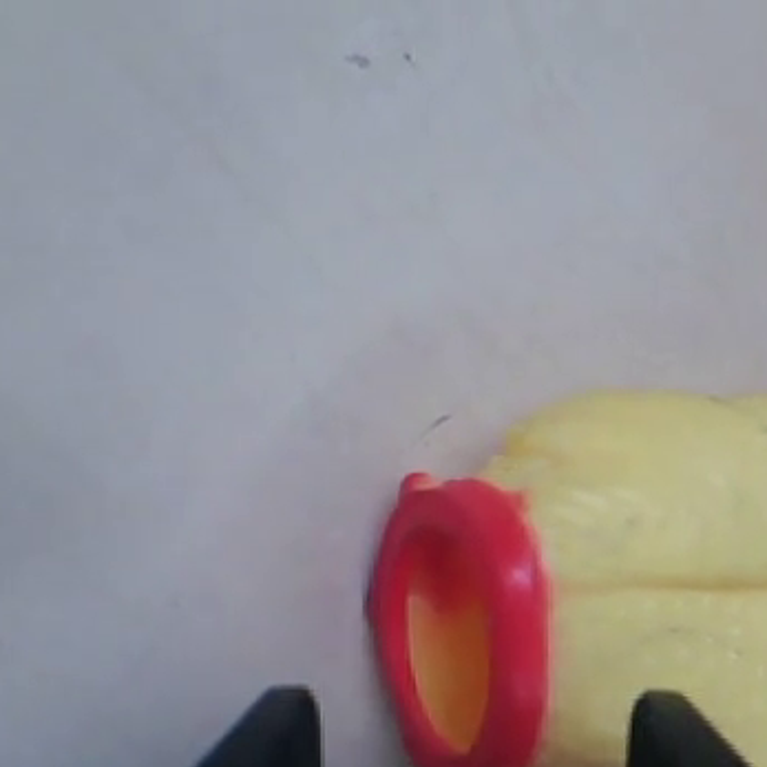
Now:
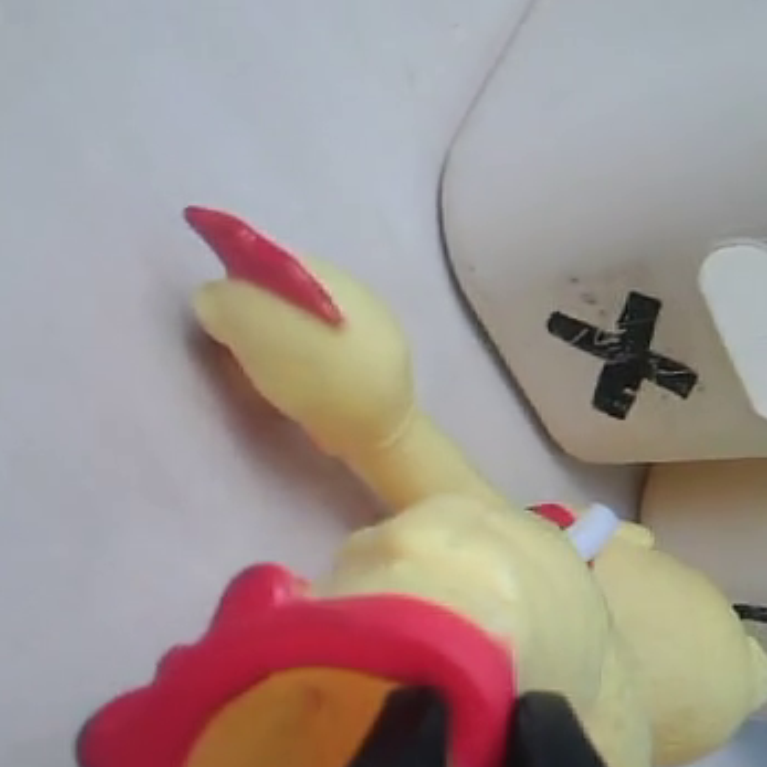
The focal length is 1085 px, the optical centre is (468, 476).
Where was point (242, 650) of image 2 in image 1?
moved
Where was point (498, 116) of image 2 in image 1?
out of view
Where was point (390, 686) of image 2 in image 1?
moved
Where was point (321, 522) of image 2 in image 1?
out of view
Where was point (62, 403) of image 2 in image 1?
[704, 115]
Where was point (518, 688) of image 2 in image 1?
moved
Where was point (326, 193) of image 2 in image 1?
out of view
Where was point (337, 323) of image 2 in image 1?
out of view
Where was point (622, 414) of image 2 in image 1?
out of view
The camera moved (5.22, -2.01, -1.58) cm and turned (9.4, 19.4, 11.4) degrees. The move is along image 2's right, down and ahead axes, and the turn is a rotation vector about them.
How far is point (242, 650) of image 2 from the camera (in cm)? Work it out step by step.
Match in image 1: it moved, so can't triangulate
Depth by eye ~ 11.5 cm
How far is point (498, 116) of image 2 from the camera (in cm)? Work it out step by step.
Match in image 1: out of view, so can't triangulate
Depth by eye ~ 39.3 cm
